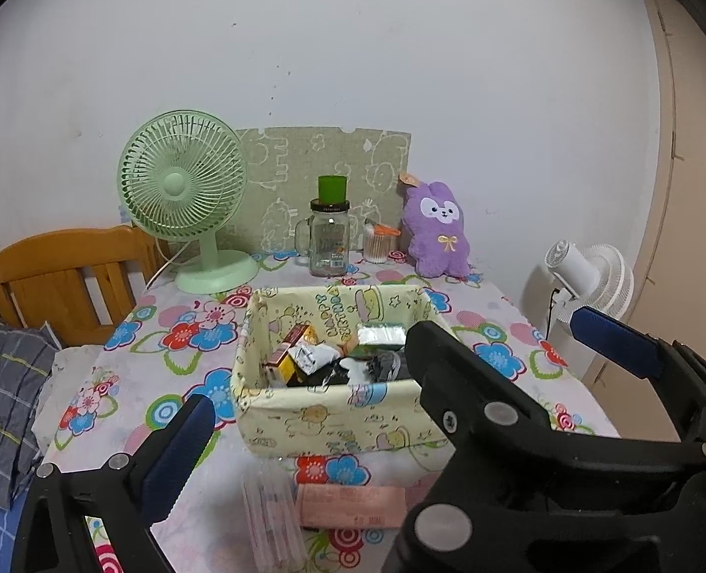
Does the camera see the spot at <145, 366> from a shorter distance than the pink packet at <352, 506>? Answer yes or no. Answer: no
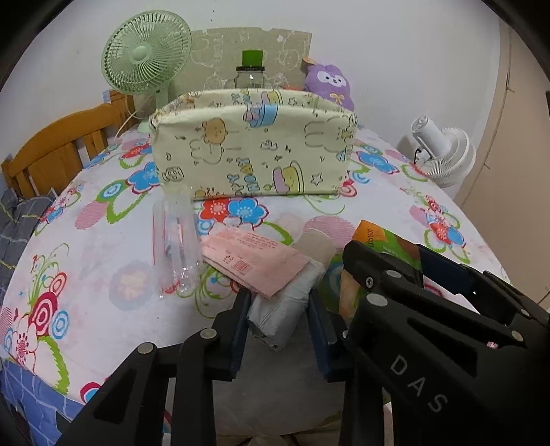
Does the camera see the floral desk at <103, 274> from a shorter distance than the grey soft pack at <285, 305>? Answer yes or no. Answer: no
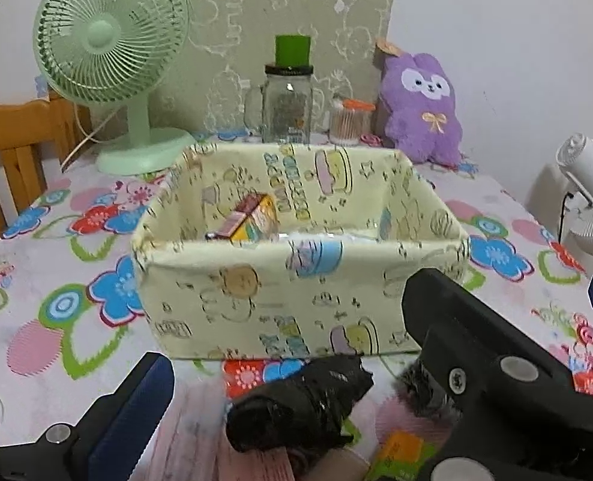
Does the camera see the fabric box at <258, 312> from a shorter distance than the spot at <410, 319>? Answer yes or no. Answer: no
